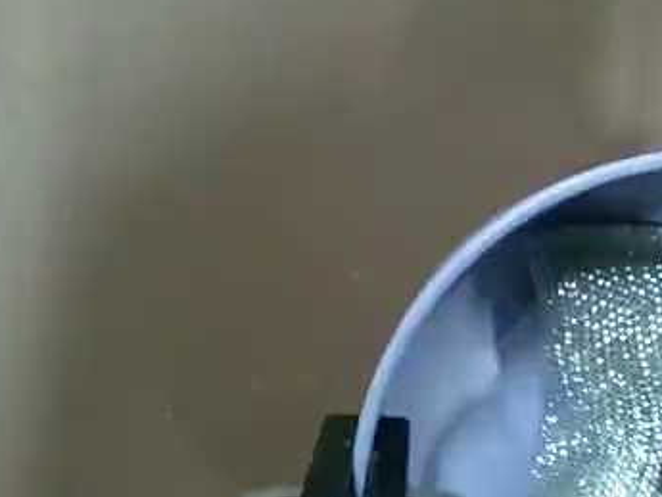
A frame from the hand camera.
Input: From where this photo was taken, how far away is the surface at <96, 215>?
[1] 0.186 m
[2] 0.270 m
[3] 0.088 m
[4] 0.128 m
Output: [1] 0.186 m
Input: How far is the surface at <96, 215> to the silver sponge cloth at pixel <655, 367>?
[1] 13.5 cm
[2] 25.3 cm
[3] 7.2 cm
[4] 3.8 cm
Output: [1] 13.5 cm
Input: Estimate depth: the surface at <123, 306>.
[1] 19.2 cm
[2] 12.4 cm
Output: [1] 19.2 cm
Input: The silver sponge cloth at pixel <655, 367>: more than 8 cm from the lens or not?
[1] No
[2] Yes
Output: [2] Yes
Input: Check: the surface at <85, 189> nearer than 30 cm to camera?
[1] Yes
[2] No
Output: [1] Yes
